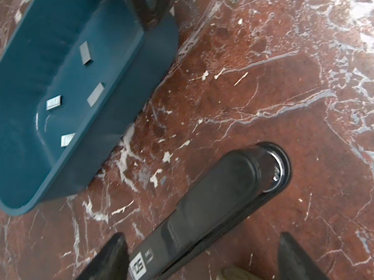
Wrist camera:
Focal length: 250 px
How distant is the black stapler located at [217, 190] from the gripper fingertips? approx. 54 mm
